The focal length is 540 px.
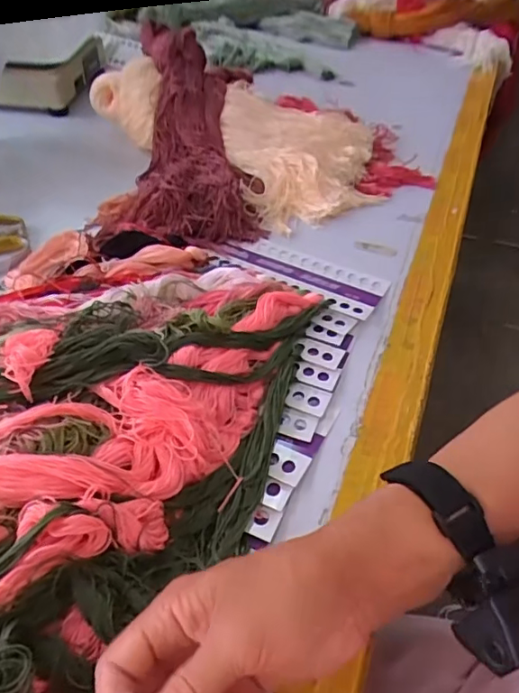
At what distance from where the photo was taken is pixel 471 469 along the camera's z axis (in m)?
0.308

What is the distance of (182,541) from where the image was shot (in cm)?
34.3

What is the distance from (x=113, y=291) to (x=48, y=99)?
53.5 cm

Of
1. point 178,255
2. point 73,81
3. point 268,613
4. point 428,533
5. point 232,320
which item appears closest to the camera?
point 268,613

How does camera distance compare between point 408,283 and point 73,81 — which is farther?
point 73,81

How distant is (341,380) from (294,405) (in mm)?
52

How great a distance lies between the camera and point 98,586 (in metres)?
0.305

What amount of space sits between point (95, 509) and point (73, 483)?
0.067 feet

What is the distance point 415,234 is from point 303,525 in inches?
17.13

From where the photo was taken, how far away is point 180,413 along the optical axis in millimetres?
366

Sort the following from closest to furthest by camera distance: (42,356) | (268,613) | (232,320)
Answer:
(268,613), (42,356), (232,320)

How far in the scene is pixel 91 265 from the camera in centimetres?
52.5

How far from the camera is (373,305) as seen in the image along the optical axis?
21.01 inches

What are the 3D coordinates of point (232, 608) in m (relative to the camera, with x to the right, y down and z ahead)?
(-0.012, 0.117, 0.238)

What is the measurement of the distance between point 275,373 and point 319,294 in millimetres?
119

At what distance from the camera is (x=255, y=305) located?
495 mm

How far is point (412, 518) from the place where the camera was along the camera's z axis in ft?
0.926

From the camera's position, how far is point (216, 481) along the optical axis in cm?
37.4

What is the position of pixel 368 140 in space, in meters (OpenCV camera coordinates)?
(0.167, -0.314, 0.816)

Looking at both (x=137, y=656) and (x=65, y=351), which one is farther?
(x=65, y=351)

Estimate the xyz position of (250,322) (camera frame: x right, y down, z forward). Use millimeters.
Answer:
(-8, -21, 474)

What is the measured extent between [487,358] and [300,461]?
1286 mm

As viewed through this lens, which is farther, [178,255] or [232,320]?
[178,255]
